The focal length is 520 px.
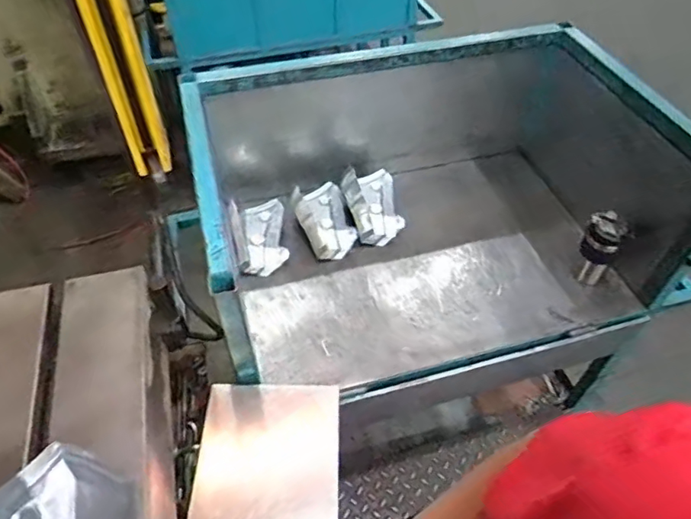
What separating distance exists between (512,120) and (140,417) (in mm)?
1317

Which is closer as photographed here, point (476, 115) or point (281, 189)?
point (281, 189)

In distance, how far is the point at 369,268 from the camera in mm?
1275

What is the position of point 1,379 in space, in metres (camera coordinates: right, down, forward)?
(-0.486, 0.170, 0.738)

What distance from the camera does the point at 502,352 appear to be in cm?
112.9

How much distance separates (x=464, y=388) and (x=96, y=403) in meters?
1.149

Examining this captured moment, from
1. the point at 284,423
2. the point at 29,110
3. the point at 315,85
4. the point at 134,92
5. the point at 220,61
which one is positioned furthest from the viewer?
the point at 29,110

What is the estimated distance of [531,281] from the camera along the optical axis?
50.67 inches

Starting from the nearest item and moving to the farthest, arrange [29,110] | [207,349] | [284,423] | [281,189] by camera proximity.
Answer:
[284,423] → [207,349] → [281,189] → [29,110]

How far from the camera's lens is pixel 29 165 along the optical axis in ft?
7.475

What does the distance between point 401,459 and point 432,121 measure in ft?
3.292

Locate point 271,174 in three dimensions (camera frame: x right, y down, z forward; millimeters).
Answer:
(-200, -229, 1404)

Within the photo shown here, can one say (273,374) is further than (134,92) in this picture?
Yes

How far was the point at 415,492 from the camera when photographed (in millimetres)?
1295

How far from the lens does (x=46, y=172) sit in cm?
231.6

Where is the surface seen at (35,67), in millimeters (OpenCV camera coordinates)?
(-1245, -770, 2096)

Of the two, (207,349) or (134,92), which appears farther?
(207,349)

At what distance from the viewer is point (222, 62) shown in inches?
75.77

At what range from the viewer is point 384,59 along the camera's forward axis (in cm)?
121.9

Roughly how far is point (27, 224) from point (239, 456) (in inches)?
79.97

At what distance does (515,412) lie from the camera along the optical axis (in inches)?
63.25

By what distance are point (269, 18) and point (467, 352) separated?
55.42 inches

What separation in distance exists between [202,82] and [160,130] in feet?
1.369
